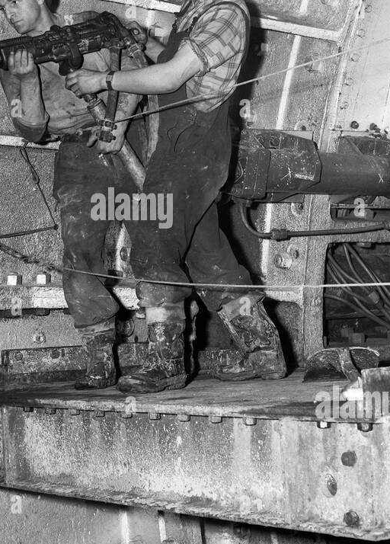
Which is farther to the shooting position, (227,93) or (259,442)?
(227,93)

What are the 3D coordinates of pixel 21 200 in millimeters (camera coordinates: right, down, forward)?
(-780, -324, 4480)

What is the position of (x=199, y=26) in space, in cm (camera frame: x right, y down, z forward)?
(2, -89, 361)

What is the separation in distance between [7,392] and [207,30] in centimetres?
165

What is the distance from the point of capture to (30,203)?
451 cm

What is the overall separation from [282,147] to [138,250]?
3.59 feet

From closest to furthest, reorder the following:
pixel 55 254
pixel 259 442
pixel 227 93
pixel 259 442
pixel 227 93
pixel 55 254

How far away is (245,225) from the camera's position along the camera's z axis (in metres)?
5.07

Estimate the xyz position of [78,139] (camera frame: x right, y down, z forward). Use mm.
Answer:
(-477, -546, 4093)

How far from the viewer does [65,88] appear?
400 centimetres

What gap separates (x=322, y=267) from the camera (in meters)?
5.27

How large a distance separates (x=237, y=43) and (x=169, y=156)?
0.52 metres

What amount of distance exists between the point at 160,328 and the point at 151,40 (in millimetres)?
1249

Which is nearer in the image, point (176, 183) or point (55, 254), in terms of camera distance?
point (176, 183)

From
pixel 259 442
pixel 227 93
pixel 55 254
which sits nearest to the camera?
pixel 259 442

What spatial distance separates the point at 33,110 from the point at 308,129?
5.29 feet

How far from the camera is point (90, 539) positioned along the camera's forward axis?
475 centimetres

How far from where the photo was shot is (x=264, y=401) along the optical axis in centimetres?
318

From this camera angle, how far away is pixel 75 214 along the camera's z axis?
4113mm

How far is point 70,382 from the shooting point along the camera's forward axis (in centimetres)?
424

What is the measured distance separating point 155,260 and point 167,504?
90 centimetres

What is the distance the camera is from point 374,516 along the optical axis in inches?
104

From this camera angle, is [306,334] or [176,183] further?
[306,334]
